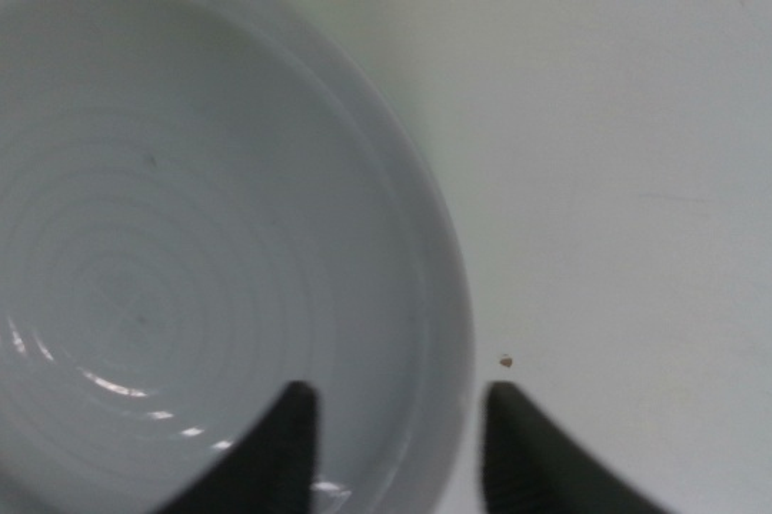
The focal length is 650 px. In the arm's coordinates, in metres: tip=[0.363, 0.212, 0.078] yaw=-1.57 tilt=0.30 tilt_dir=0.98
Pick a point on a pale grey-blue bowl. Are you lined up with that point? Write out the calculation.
Pale grey-blue bowl: pixel (122, 257)
Spot straight below the gripper: (441, 342)
Error right in the image ≈ -0.083 m
Error up in the image ≈ 0.020 m
Image right, in the arm's axes = (cos(yaw), sin(yaw)) = (cos(-1.57), sin(-1.57)) = (0.001, -1.000)
Image up, in the arm's axes = (-sin(yaw), cos(yaw)) = (1.000, 0.001)
Move = error right · image right + error up · image up = -0.083 · (0.001, -1.000) + 0.020 · (1.000, 0.001) = (0.020, 0.083) m
New position = tip + move = (0.363, 0.212) + (0.020, 0.083) = (0.383, 0.295) m
Length of the move = √(0.020² + 0.083²) = 0.085 m
Lined up (within 0.02 m)? 0.085 ≥ 0.02, so no
